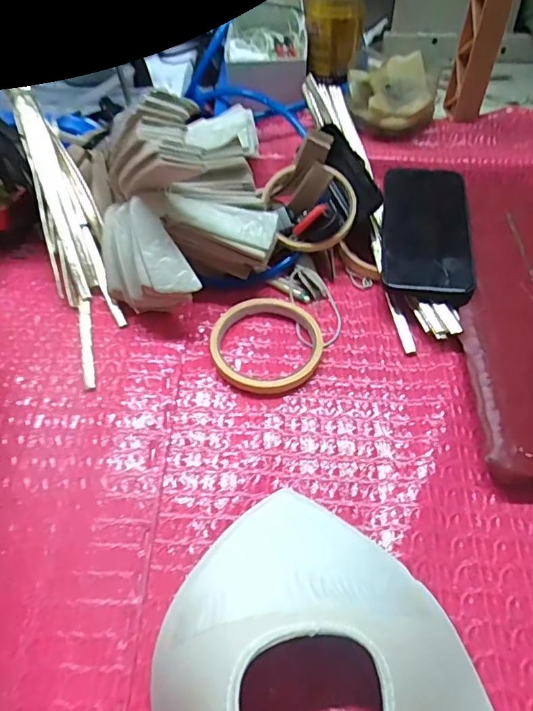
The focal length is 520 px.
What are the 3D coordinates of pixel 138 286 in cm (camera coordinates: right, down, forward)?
(-10.2, -5.5, 41.2)

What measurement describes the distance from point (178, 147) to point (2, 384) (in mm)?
226

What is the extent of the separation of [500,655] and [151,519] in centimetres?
21.8

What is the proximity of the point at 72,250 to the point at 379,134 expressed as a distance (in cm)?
33.9

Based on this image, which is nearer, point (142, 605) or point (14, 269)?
point (142, 605)

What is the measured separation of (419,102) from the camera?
0.551m

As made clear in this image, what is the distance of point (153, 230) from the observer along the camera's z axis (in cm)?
41.3

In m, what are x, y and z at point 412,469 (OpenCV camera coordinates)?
(0.100, 0.078, 0.353)

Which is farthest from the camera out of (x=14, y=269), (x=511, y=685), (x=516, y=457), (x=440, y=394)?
(x=14, y=269)

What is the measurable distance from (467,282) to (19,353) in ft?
1.227

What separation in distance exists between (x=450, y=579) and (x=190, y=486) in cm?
17.3

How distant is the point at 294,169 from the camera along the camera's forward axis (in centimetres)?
48.1

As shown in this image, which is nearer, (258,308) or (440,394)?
(440,394)

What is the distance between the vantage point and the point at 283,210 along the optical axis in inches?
18.75

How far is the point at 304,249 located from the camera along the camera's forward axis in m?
0.463

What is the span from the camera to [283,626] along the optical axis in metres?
0.257

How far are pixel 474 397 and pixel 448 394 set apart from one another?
1.9cm

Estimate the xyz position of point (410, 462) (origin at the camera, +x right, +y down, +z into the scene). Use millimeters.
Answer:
(100, 74, 357)

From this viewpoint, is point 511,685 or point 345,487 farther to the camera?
point 345,487

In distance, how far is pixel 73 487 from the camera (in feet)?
1.136

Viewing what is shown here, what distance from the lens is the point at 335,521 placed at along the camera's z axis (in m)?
0.329

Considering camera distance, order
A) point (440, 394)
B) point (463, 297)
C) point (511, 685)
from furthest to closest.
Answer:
point (463, 297) → point (440, 394) → point (511, 685)

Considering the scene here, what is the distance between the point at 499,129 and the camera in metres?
0.567
